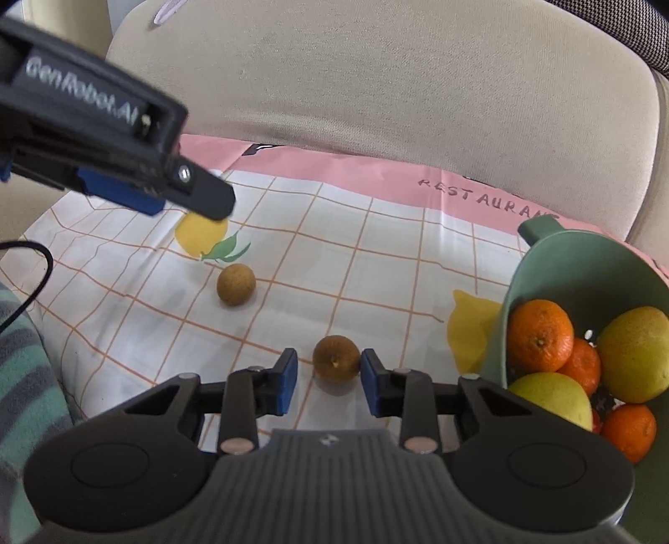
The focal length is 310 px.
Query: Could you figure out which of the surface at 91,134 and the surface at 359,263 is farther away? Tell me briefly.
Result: That's the surface at 359,263.
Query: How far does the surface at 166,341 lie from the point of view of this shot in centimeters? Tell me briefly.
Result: I'd say 19.1 cm.
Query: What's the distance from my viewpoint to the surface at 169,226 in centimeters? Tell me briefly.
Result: Looks like 25.4 cm.
